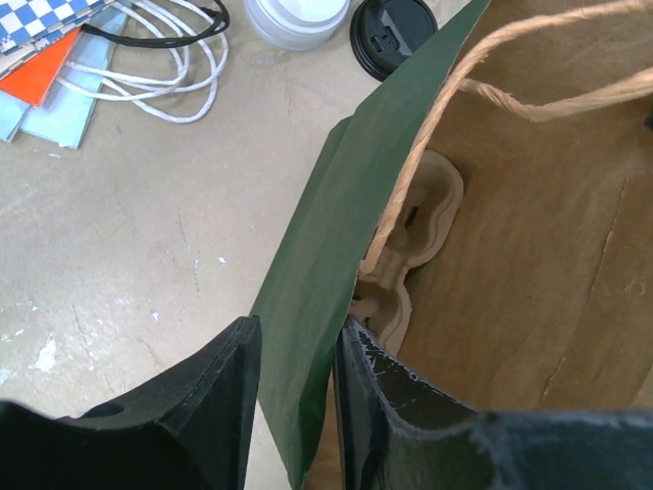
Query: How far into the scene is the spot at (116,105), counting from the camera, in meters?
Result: 0.360 m or so.
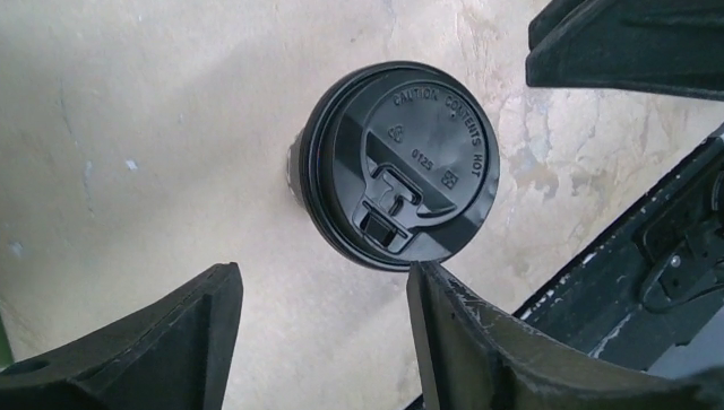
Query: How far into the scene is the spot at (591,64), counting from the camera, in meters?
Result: 0.165 m or so.
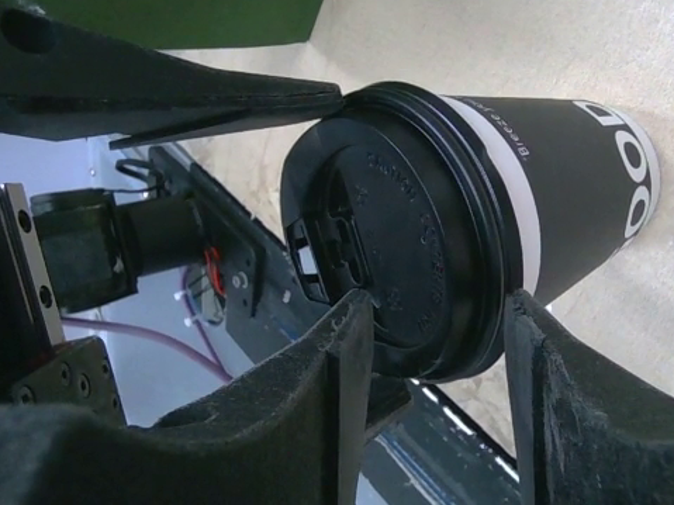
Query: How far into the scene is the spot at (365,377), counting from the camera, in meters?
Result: 0.127 m or so.
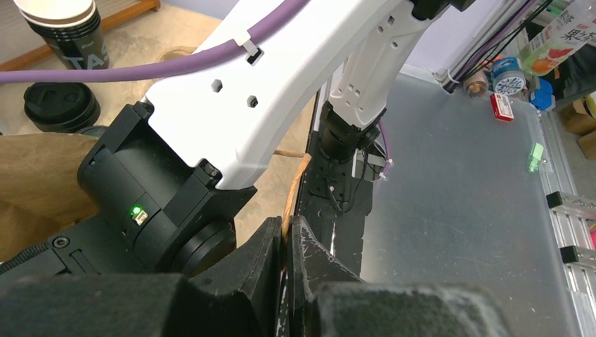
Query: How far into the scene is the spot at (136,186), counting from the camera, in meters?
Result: 0.146 m or so.
